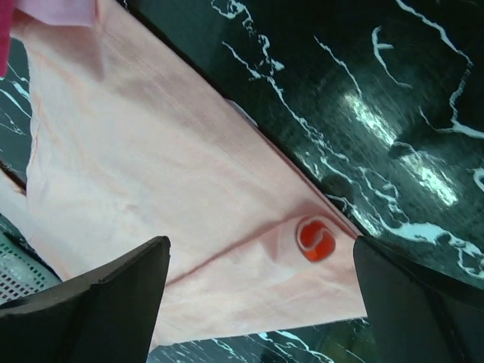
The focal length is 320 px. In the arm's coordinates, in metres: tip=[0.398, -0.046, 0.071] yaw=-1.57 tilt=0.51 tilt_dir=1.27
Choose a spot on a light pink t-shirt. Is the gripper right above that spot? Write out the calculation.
Light pink t-shirt: pixel (144, 156)
Spot straight below the gripper: (310, 173)
Offset right in the picture ≈ -0.137 m
Offset up in the picture ≈ -0.029 m, after correcting for the viewing angle (in raw pixels, the point is above the landing spot)
Picture right, in the arm's axes = (cos(yaw), sin(yaw)) = (cos(-1.57), sin(-1.57)) = (0.001, -1.000)
Picture up, in the arm's axes = (-sin(yaw), cos(yaw)) = (1.000, 0.001)
Move = offset right × picture right + offset up × picture up = -0.137 × (0.001, -1.000) + (-0.029) × (1.000, 0.001) = (-0.029, 0.137) m
Target = tip + move = (0.398, -0.046) + (-0.029, 0.137) = (0.369, 0.091) m
Length of the move = √((-0.029)² + 0.137²) = 0.140 m
Lined up (within 0.02 m)? 0.140 ≥ 0.02, so no
